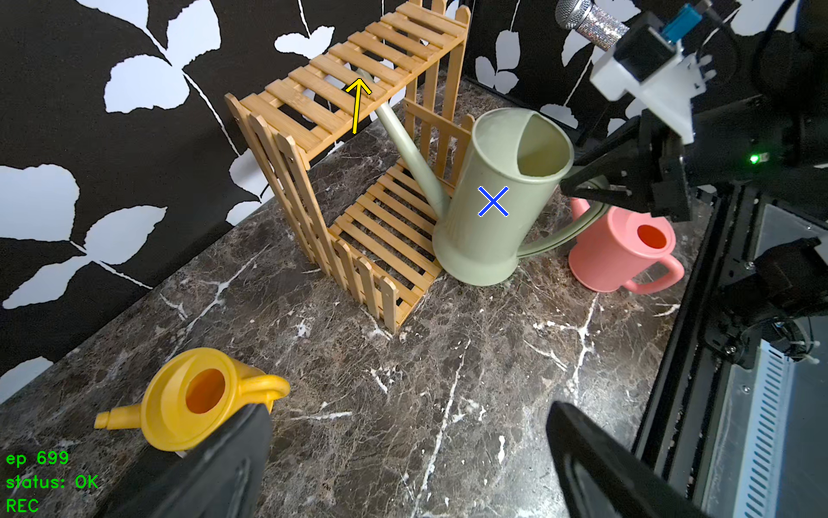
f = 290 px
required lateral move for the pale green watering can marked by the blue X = right
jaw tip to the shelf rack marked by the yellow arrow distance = 12.5 in
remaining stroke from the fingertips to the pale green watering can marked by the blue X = 10.1 in
